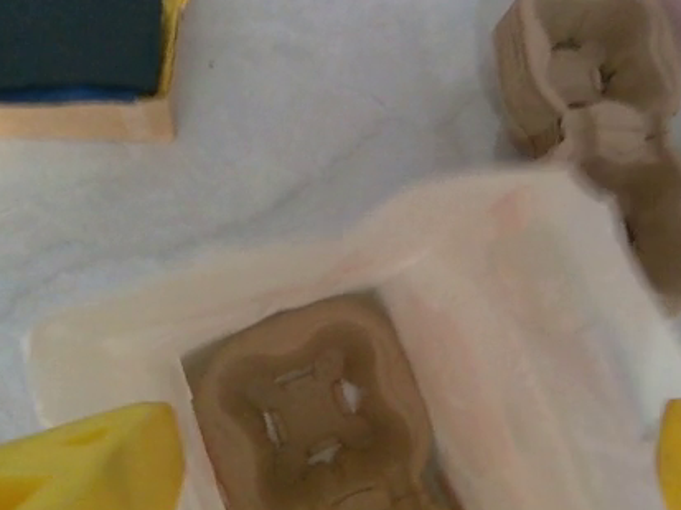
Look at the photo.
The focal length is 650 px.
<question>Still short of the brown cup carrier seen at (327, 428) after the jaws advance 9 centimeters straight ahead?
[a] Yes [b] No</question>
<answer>[a]</answer>
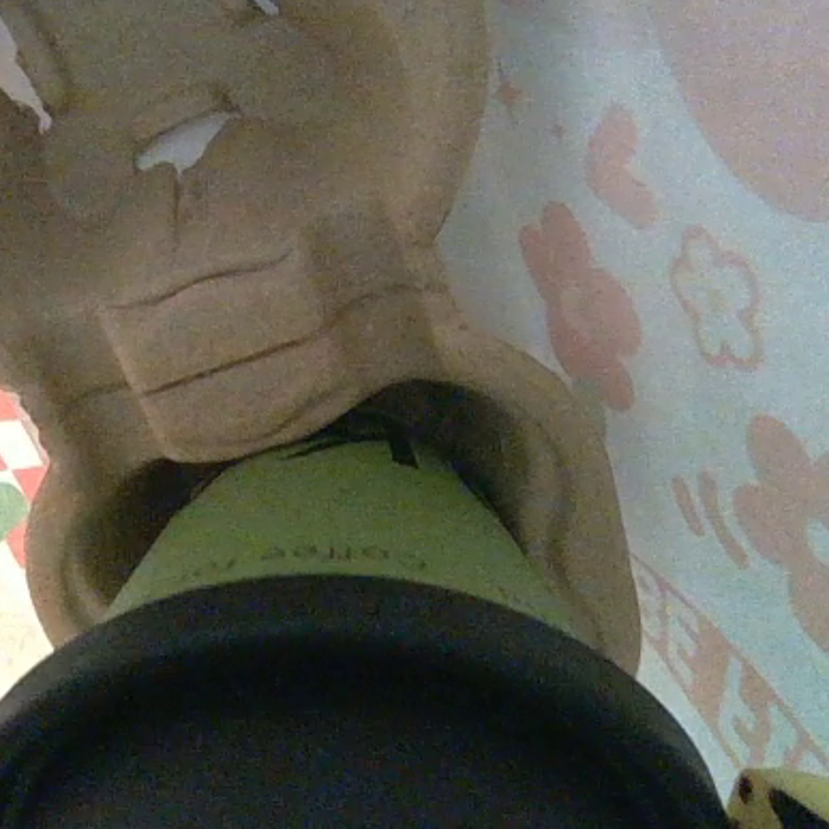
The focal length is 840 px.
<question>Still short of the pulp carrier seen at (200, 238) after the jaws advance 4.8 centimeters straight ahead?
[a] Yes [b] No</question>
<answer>[a]</answer>
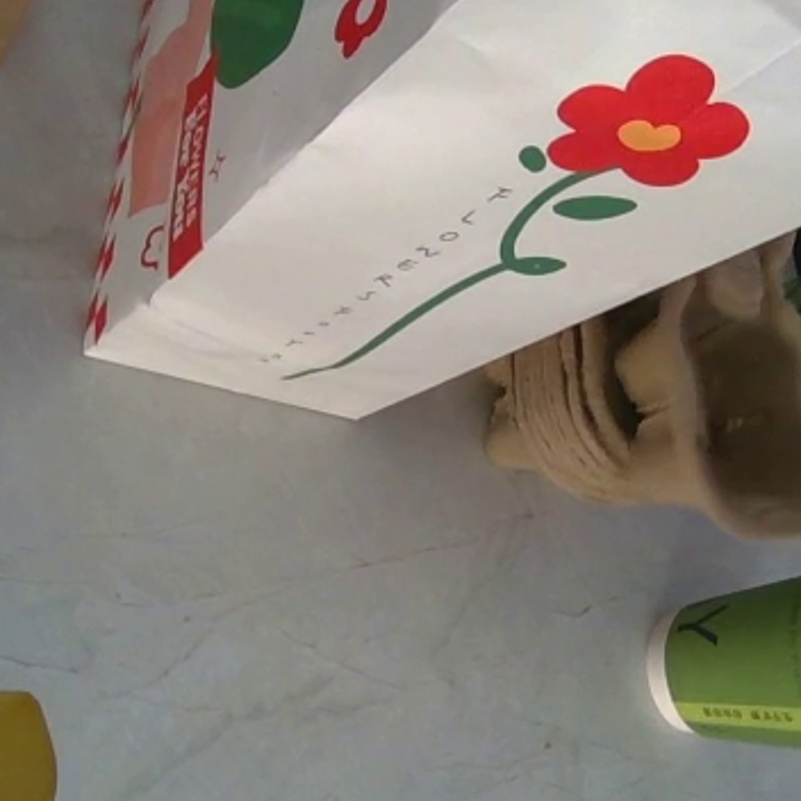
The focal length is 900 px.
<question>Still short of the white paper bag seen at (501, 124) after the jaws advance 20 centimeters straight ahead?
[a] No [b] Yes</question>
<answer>[a]</answer>
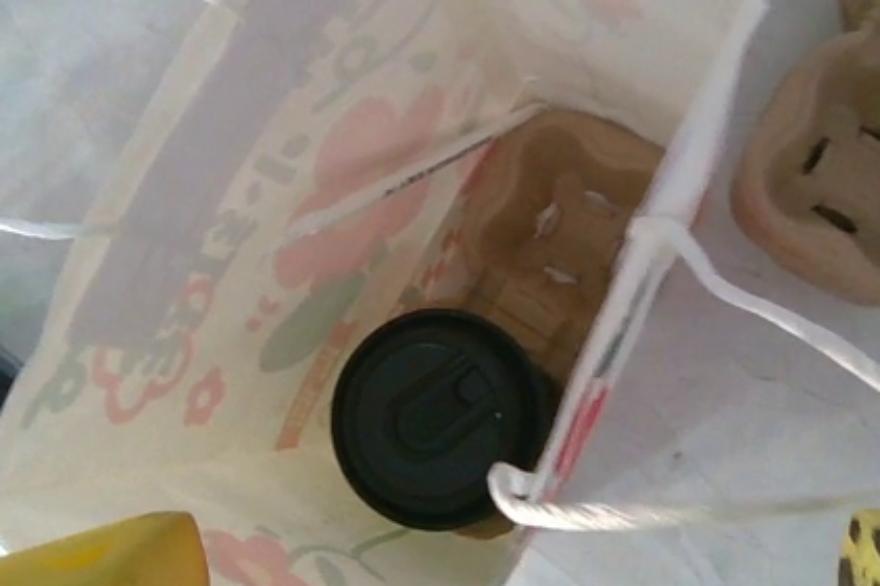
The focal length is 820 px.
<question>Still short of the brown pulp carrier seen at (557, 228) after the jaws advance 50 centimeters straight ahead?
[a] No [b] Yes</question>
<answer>[a]</answer>
